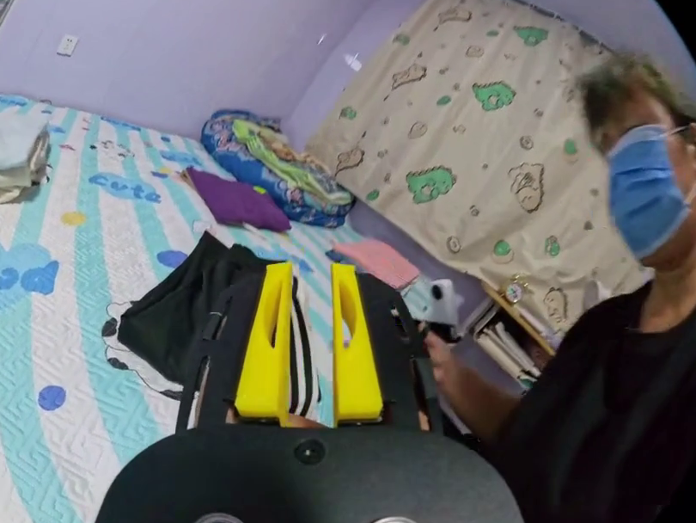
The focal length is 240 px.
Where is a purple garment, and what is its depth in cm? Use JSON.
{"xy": [231, 204], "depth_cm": 89.0}
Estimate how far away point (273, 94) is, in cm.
183.6
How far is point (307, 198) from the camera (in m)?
1.33
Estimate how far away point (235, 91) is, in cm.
161.0
